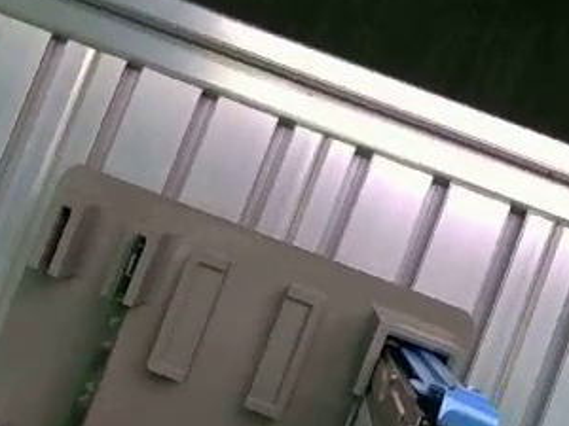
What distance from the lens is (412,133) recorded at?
0.36 meters

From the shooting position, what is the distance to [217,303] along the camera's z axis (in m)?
0.35

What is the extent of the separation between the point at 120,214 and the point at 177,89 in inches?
2.58

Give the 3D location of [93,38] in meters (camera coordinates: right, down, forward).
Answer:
(-0.092, -0.085, 0.368)

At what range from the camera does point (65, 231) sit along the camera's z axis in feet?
1.10

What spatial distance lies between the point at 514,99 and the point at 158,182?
893 millimetres

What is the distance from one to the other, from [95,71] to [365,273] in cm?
16.2

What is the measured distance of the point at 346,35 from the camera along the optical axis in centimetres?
115.6

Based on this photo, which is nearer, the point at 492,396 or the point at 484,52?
the point at 492,396

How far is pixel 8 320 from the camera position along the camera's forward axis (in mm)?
361

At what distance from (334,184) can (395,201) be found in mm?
30

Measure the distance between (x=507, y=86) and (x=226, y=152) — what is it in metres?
0.88

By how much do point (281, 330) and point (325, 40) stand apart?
880 mm

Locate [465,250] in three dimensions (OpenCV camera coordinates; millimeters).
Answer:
(87, 18, 354)

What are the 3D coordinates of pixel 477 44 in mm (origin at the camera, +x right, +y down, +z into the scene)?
(300, -263, 1142)

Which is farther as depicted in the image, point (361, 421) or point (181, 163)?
point (181, 163)

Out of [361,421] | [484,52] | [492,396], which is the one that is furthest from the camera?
[484,52]

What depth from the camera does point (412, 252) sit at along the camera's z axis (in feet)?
1.17

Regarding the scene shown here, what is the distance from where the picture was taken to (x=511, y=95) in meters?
1.14

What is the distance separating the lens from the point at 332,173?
1.176 ft

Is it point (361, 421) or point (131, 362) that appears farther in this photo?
point (131, 362)

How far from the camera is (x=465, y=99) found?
114.2 centimetres

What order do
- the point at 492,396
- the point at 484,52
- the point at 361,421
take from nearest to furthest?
the point at 361,421 < the point at 492,396 < the point at 484,52
